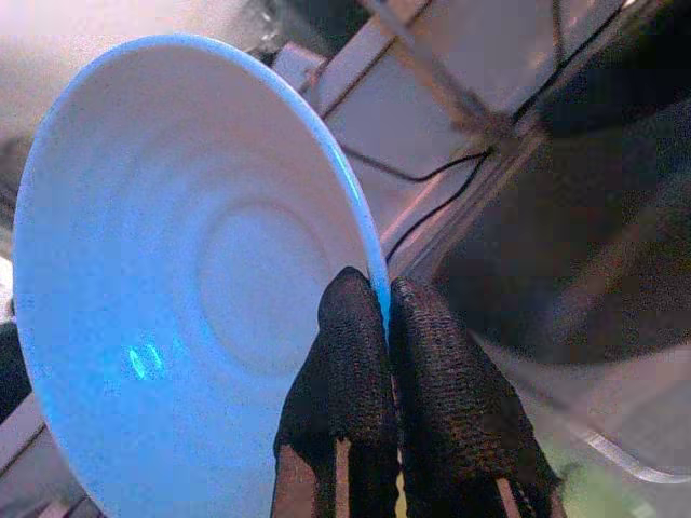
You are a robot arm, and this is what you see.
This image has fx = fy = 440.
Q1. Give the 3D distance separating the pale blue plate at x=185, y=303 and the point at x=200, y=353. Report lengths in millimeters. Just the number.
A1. 21

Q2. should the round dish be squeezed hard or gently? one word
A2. Gently

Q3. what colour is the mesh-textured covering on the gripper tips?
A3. The covering is black.

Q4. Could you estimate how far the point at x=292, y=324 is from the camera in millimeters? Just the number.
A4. 158

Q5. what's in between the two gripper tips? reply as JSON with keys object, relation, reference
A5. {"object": "rim of the round dish", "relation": "in between", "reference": "gripper tips"}

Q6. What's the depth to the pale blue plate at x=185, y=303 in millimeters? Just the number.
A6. 179

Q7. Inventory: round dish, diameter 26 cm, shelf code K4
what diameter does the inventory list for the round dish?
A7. 26 cm

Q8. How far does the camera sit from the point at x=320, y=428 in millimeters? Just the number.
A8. 61

